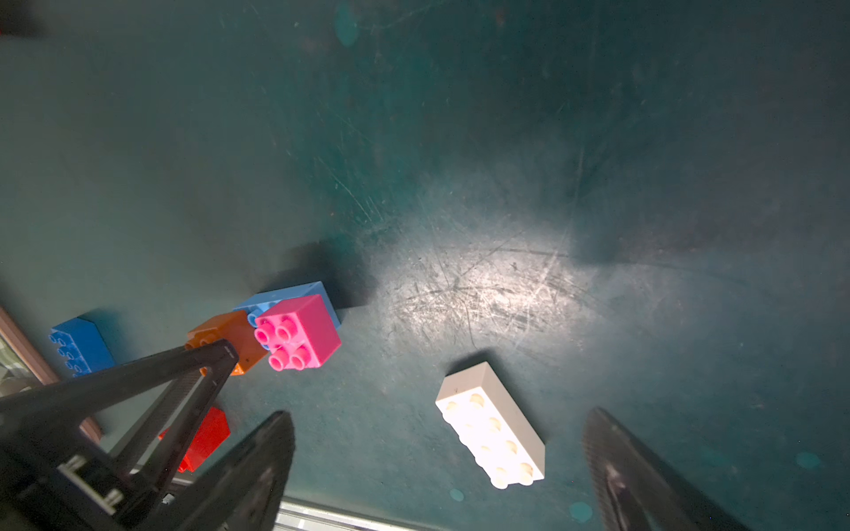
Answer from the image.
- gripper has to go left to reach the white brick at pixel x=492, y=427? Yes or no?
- No.
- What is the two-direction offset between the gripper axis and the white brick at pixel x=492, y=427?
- Right 34 mm, then down 59 mm.
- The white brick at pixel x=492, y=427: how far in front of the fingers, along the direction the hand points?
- 45 mm.
